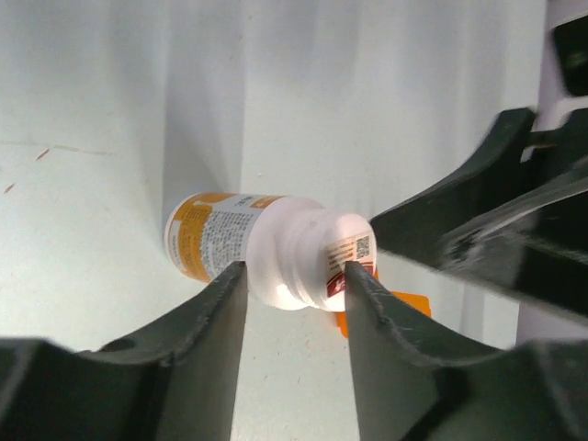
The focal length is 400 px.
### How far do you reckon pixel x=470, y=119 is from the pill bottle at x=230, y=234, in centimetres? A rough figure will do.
Around 42cm

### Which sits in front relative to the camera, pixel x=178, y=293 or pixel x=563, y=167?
Pixel x=563, y=167

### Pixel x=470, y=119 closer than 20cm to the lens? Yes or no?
No

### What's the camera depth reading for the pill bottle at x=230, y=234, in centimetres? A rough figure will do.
Around 17cm

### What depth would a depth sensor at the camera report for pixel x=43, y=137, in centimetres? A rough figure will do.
Around 17cm

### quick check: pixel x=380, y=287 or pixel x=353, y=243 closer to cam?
Pixel x=380, y=287

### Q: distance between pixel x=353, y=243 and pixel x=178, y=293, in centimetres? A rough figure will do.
Around 11cm

